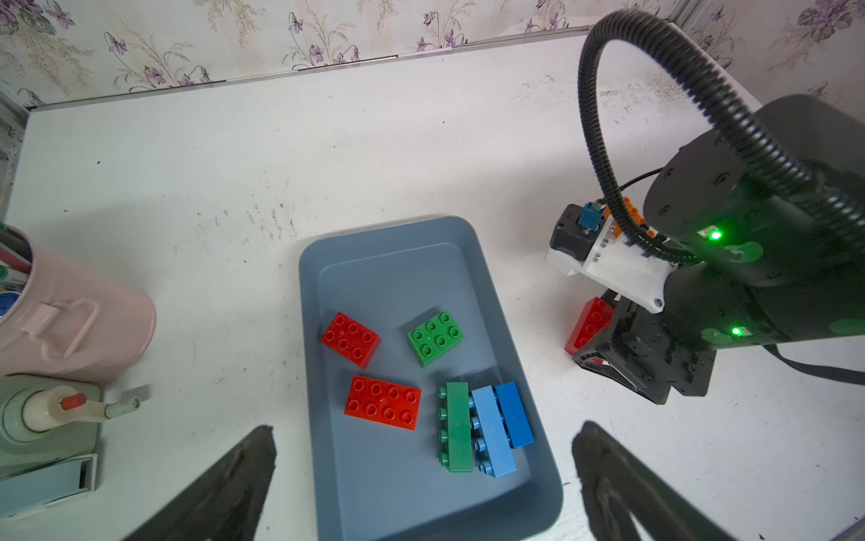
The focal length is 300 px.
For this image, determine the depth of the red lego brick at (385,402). 0.267 metres
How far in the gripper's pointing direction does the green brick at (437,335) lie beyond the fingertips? 0.172 metres
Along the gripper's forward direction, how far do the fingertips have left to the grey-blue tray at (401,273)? 0.242 metres
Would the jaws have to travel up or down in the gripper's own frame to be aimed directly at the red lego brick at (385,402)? down
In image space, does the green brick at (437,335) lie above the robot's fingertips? yes
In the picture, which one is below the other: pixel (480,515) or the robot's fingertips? pixel (480,515)
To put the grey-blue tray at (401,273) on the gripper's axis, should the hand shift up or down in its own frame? down
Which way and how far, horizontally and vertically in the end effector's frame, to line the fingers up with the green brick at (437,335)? right: 0.009 metres, down: 0.101 metres
